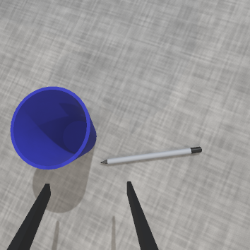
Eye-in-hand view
The gripper is lined up with the cup once it moves 0.049 m to the left and 0.030 m up.
The axial distance from the jaws to the cup is 0.078 m.
Right now, the pen is 0.106 m from the gripper tips.
